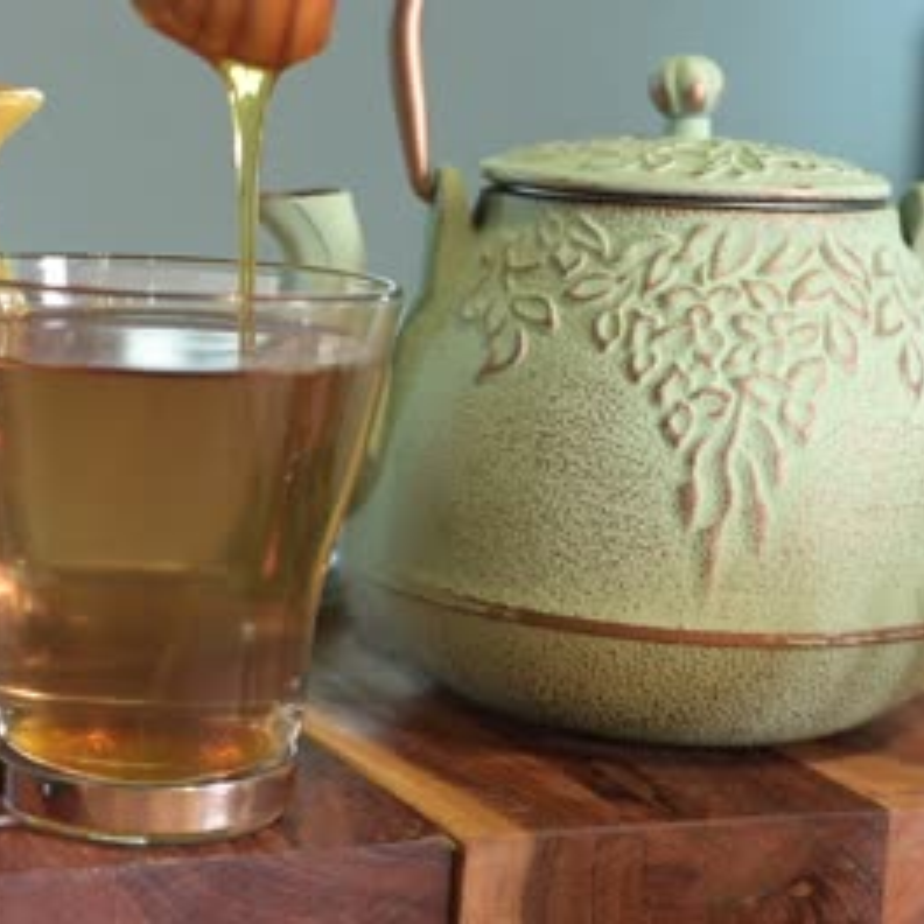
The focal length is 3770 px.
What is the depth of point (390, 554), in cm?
74.5
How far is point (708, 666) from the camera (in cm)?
71.2
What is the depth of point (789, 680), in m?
0.715
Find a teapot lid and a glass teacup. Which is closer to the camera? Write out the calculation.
Teapot lid: pixel (687, 159), depth ≈ 73.2 cm
Glass teacup: pixel (138, 523), depth ≈ 65.1 cm
Compare the depths: 65.1 < 73.2
Closer to the camera: glass teacup
